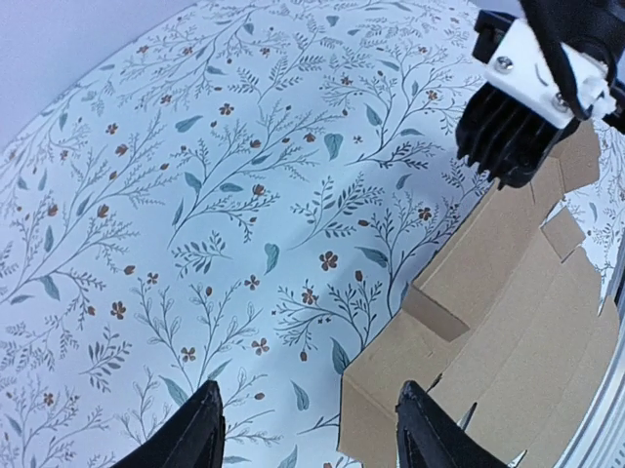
Robot, is the cardboard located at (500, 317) under 20 cm from your finger tips?
Answer:
nope
